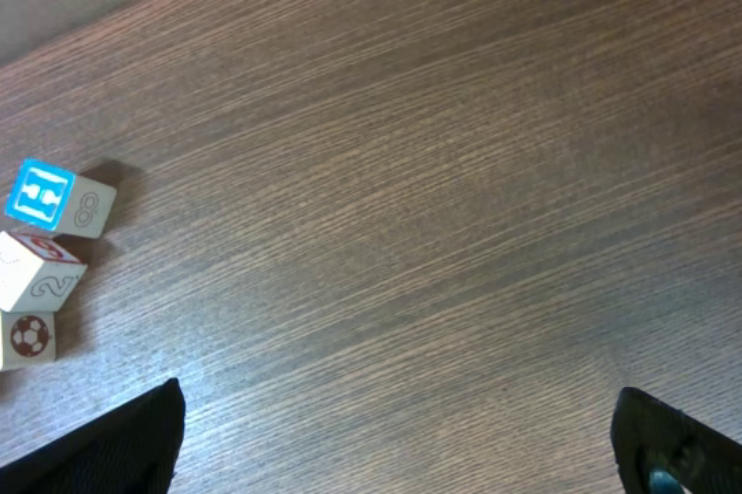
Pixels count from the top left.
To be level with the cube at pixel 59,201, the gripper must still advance five inches.
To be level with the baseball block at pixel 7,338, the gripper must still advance four inches.
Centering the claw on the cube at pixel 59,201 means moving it seven inches left and zero inches up.
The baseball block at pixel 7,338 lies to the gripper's left.
